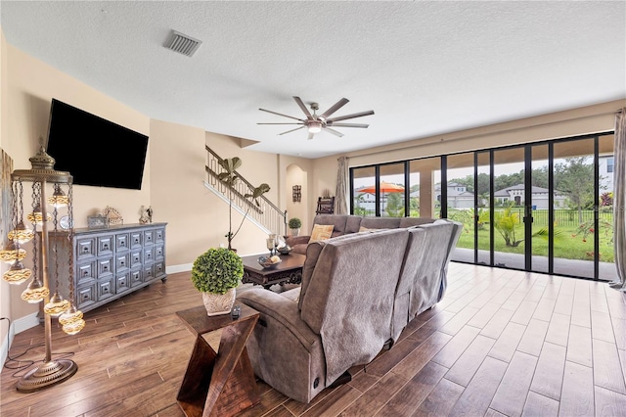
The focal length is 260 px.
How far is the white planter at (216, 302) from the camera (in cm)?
151.5
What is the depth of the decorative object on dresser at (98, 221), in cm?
347.5
